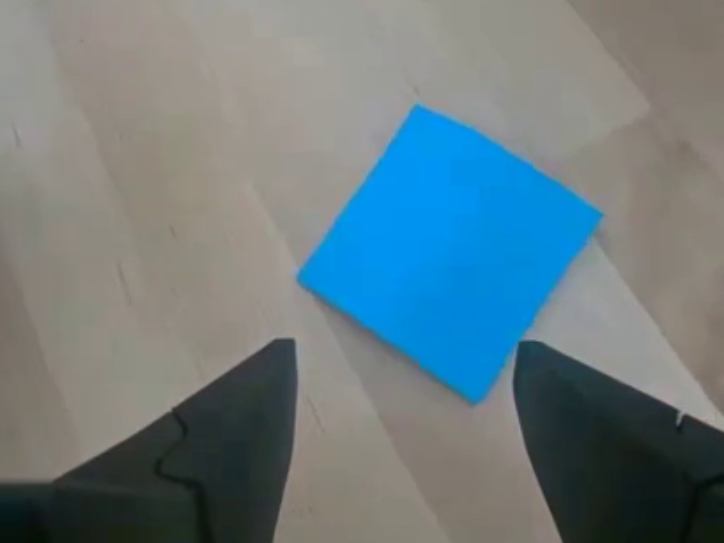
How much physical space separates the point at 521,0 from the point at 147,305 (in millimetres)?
186

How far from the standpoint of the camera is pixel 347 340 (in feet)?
0.635

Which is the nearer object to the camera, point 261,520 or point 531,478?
point 261,520

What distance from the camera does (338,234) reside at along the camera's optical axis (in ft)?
0.660

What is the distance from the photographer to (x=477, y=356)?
0.597ft

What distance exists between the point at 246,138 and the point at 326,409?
0.351 ft

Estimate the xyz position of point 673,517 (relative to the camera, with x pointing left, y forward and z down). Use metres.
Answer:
(-0.034, 0.062, 0.027)

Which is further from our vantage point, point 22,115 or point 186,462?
point 22,115

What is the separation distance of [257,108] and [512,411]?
0.481 ft

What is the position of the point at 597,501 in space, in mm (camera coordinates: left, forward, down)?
(-33, 79, 32)

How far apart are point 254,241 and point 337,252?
0.105ft

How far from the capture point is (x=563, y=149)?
0.678ft

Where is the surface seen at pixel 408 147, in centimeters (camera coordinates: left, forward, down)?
(-1.7, 20.7, -4.5)

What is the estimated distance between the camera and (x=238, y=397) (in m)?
0.079

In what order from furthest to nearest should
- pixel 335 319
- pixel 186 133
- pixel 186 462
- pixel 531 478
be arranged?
1. pixel 186 133
2. pixel 335 319
3. pixel 531 478
4. pixel 186 462

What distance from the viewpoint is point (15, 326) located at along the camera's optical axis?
0.207 m

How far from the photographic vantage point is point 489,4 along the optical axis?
0.229 meters

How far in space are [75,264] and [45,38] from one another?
109mm

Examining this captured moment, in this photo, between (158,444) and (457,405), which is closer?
(158,444)

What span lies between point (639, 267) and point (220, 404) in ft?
0.529

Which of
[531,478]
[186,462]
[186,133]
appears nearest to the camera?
[186,462]

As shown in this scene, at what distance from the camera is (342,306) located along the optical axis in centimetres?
19.3

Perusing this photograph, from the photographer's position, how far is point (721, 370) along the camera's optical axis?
0.587ft
